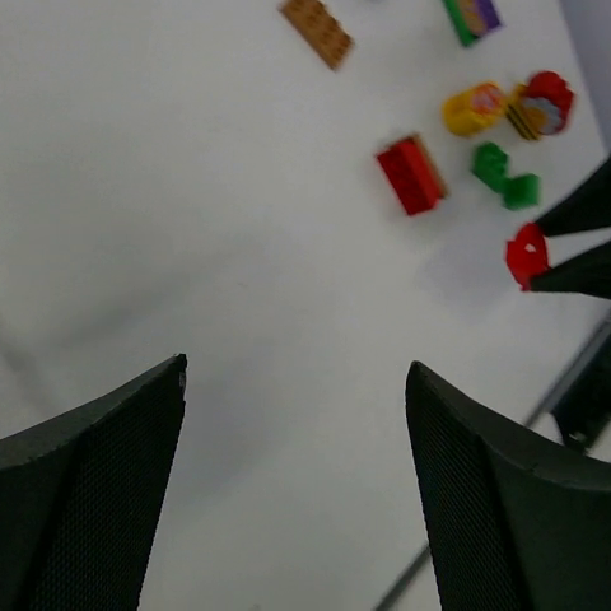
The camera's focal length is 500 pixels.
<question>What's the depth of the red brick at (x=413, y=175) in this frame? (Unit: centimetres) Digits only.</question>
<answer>42</answer>
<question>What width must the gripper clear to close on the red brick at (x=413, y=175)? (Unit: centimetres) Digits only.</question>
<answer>4</answer>
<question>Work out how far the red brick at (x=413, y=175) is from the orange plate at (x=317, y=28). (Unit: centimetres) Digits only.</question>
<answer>14</answer>
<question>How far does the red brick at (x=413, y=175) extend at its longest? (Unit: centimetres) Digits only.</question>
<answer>6</answer>
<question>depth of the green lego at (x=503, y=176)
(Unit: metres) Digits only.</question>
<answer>0.51</answer>
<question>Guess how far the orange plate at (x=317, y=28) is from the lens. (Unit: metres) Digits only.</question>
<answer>0.40</answer>
